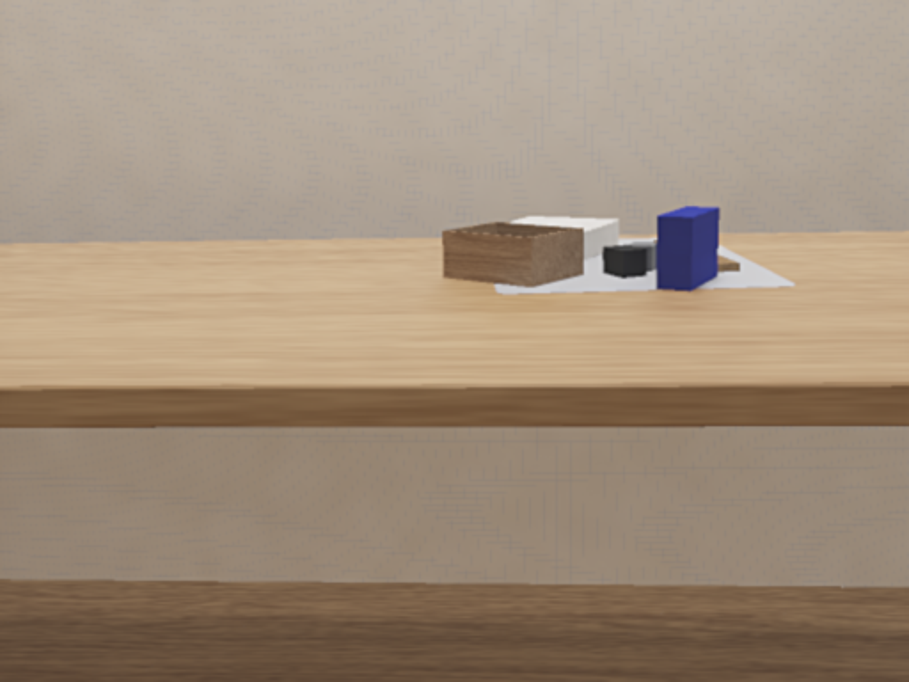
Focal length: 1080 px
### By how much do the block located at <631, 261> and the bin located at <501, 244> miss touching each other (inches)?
0.8

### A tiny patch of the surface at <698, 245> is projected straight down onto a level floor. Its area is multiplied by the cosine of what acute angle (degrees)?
90

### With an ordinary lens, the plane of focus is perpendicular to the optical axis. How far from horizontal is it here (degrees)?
77

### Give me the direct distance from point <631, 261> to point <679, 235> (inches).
3.6

